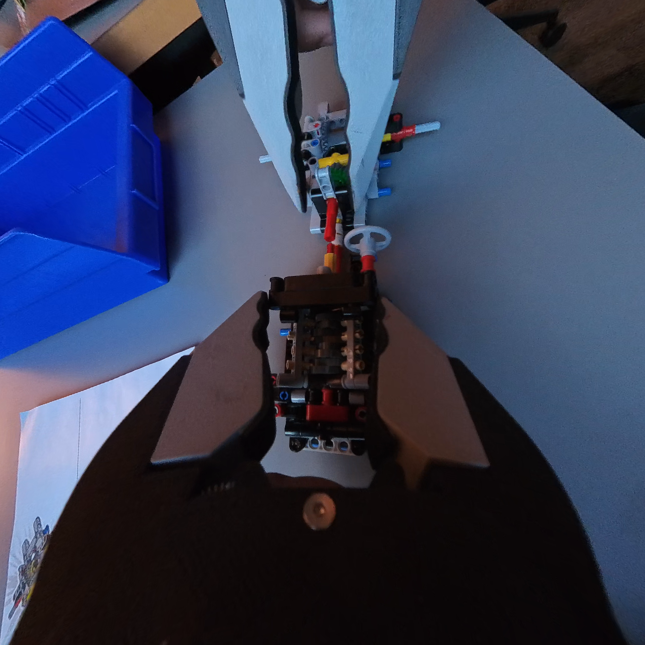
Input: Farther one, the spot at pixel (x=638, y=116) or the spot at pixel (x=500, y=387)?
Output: spot at pixel (x=638, y=116)
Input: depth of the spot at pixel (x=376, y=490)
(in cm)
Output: 5.3
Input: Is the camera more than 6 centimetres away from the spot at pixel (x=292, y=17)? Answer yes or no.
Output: Yes
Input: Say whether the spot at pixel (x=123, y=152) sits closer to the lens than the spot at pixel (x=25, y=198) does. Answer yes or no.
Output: Yes
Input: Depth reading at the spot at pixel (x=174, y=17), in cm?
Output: 26.1
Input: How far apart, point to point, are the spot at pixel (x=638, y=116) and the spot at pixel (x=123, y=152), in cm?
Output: 43.0
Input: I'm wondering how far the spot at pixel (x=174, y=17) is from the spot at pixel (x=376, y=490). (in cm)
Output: 41.6
